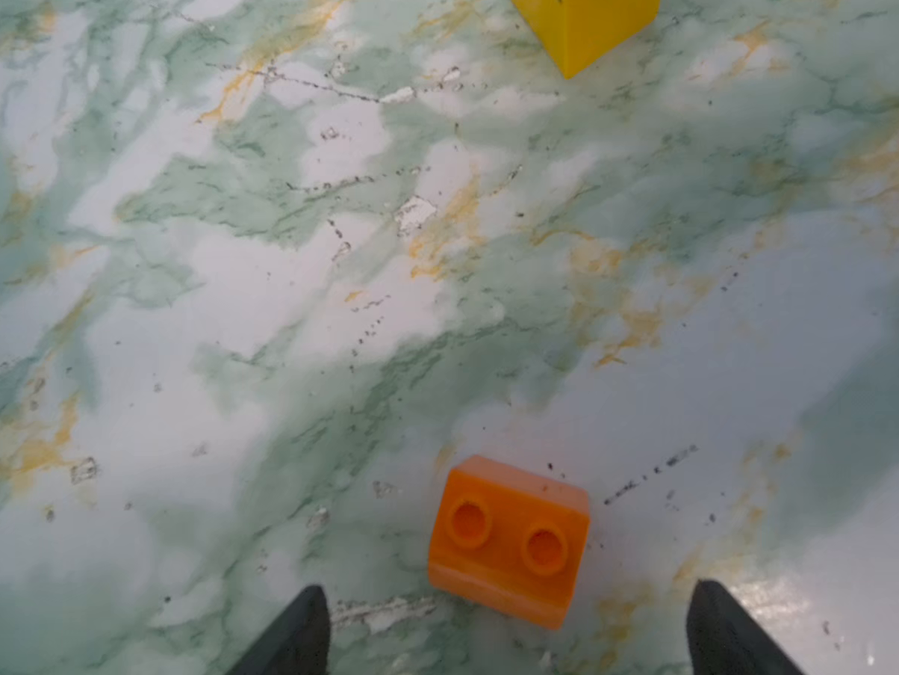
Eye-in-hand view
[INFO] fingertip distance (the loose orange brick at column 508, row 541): 0.017 m.
